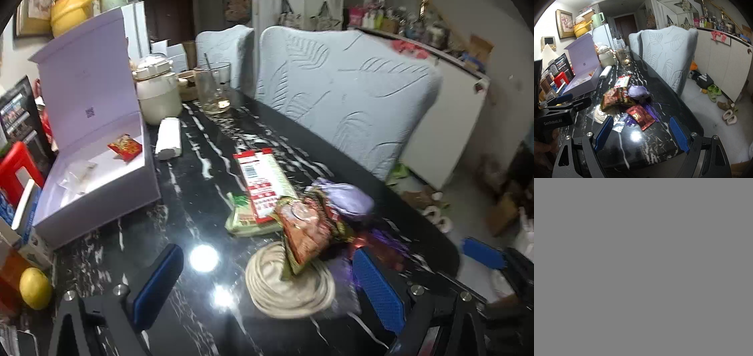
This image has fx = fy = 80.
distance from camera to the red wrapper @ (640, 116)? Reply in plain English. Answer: The depth is 20 centimetres.
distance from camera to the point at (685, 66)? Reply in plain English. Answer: The depth is 25 centimetres.
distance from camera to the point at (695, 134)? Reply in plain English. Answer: The depth is 7 centimetres.
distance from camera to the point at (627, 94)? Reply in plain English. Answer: The depth is 23 centimetres.
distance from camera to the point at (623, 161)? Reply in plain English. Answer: The depth is 13 centimetres.
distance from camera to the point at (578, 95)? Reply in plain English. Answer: The depth is 35 centimetres.
